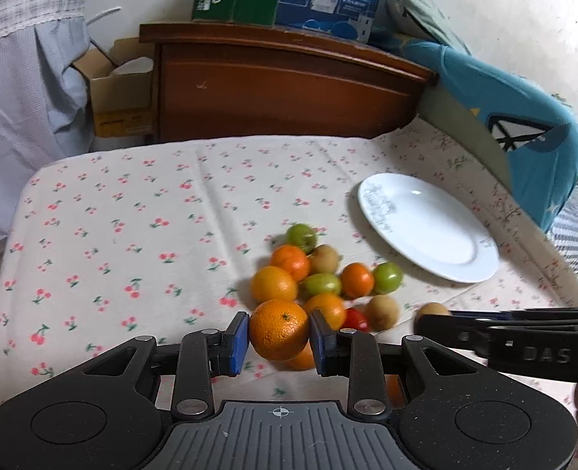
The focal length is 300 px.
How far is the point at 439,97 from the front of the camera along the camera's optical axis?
0.46 metres

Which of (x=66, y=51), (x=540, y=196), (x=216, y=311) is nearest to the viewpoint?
(x=216, y=311)

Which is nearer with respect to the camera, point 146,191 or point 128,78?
point 146,191

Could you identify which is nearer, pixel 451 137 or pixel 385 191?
pixel 385 191

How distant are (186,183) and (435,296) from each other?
0.29m

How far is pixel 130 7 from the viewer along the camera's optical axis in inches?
21.58

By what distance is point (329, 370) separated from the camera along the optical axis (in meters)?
0.10

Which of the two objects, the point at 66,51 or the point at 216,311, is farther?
the point at 66,51

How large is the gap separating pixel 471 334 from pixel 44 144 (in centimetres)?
63.8

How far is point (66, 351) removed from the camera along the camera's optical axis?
0.16 metres

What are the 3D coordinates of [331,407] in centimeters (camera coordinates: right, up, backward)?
(1.0, -3.8, -6.0)

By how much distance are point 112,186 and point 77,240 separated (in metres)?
0.09

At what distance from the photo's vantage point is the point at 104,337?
0.18m

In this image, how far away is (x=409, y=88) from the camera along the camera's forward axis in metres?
0.48

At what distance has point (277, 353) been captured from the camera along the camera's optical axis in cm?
13.3

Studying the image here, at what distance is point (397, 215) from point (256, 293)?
0.23 m

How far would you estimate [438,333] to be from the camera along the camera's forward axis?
0.16 metres

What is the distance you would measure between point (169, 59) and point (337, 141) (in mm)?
296

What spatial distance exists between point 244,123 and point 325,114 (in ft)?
0.45

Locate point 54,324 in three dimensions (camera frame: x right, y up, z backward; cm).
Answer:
(-17.5, -6.6, -17.0)

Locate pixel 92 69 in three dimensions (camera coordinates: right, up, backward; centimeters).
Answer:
(-40.2, 34.7, -46.0)

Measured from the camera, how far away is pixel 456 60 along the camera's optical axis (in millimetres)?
405

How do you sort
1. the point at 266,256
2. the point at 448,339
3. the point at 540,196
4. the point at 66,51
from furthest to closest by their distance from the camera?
1. the point at 66,51
2. the point at 540,196
3. the point at 266,256
4. the point at 448,339
